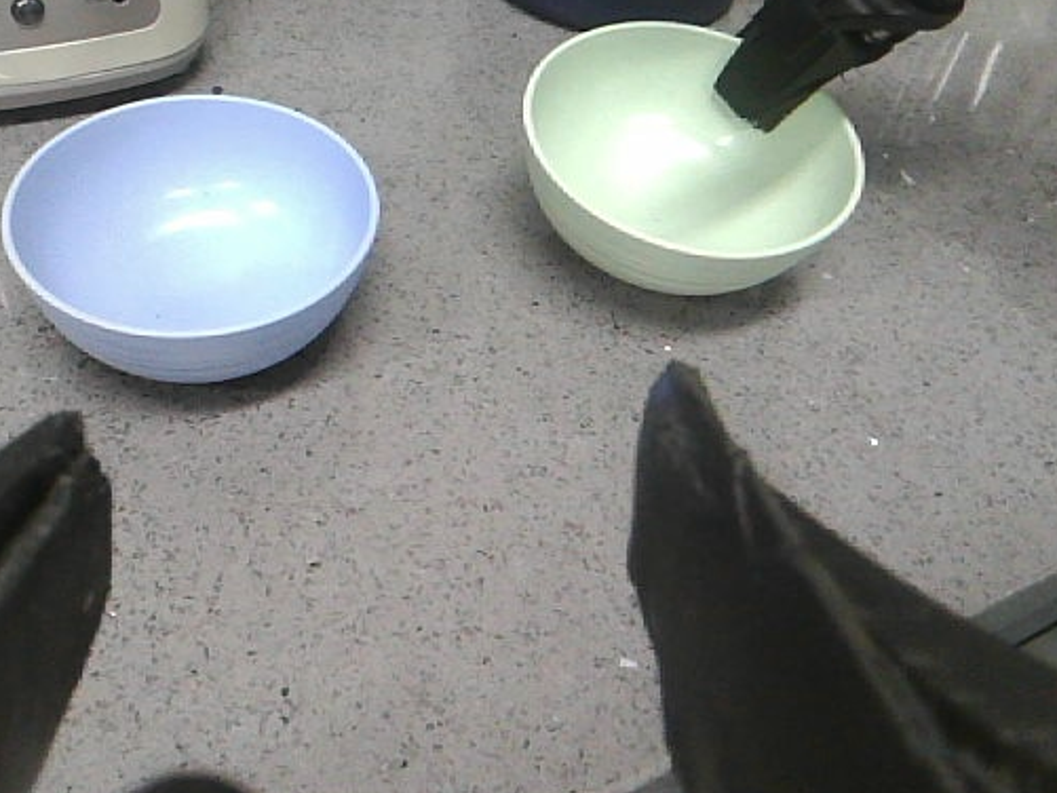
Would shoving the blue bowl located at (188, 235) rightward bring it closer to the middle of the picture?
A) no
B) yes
B
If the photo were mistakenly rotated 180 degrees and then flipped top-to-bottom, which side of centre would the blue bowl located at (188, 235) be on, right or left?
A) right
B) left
A
